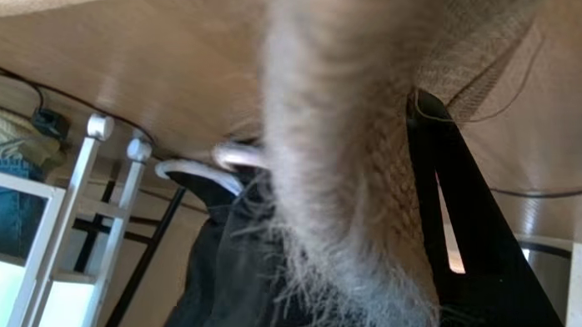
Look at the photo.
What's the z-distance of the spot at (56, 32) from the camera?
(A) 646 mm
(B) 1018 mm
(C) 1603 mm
A
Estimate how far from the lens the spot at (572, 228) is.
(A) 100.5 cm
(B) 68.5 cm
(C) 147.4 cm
A
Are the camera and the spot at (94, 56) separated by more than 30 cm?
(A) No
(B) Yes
B
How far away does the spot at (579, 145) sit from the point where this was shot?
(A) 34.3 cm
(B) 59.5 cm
B
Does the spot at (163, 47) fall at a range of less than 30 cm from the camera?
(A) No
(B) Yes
A
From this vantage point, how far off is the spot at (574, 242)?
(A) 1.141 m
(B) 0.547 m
A
